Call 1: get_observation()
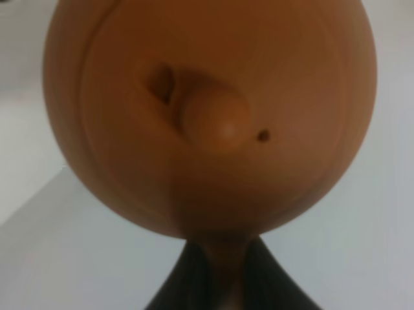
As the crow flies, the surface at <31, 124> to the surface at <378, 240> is 30.4 centimeters.
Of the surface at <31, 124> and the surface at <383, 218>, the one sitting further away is the surface at <383, 218>.
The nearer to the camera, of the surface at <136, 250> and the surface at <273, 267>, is the surface at <273, 267>.
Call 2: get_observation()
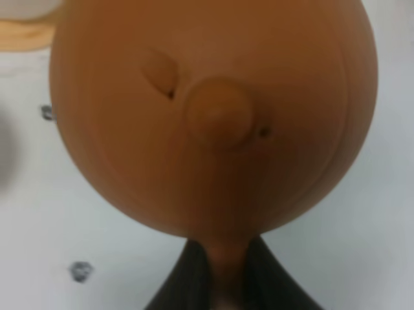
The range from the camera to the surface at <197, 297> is 8.4 centimeters.
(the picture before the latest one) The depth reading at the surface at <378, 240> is 35.8 centimeters.
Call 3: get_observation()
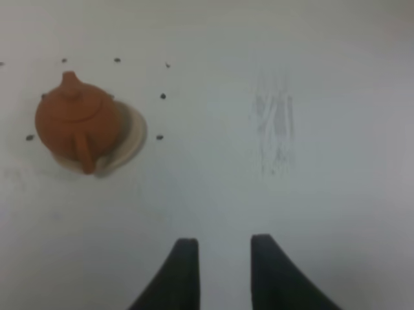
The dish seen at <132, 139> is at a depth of 45.6 centimeters.
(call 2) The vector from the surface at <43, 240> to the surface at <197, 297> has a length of 12.2 centimeters.
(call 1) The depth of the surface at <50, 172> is 33.8 centimeters.
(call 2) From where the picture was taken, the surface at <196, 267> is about 9.6 centimeters away.
